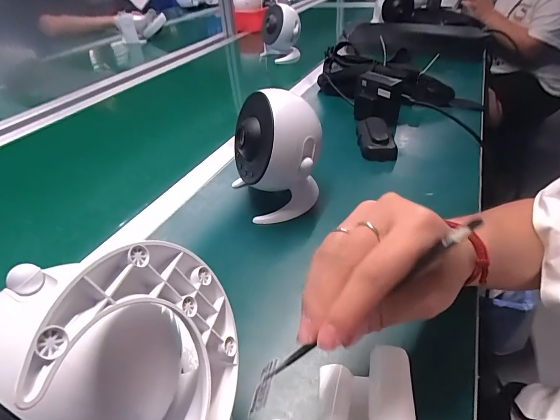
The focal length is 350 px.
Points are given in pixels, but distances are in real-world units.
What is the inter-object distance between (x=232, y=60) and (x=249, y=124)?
995 millimetres

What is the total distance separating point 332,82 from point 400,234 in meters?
0.594

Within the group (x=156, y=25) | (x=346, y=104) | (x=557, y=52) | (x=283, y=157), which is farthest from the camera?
(x=156, y=25)

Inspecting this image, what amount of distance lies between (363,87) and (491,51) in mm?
629

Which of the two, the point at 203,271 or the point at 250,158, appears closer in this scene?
the point at 203,271

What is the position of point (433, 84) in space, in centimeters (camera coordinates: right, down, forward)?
(29.1, -23.9, 65.6)

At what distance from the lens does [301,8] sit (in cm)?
181.3

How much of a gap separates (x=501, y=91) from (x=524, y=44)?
173 mm

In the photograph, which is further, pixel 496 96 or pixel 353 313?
pixel 496 96

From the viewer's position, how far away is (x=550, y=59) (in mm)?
1135

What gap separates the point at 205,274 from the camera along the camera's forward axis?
21.5 cm

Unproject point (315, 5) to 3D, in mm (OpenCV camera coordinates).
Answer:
(190, -1087, 1834)

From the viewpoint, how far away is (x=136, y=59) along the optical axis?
4.323 ft

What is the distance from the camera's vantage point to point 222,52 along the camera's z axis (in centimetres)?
122.8

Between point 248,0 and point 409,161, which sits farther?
point 248,0

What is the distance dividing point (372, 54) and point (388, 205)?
1.015m

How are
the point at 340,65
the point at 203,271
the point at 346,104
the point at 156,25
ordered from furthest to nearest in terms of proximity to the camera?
the point at 156,25 → the point at 340,65 → the point at 346,104 → the point at 203,271

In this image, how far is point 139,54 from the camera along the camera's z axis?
1300 mm

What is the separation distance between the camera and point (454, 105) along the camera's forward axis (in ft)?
2.090

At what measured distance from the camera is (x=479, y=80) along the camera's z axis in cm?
78.8

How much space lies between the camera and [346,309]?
16.9cm

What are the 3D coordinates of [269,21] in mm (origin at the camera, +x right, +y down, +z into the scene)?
(-27, -507, 927)

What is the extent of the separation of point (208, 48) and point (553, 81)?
118.3 centimetres
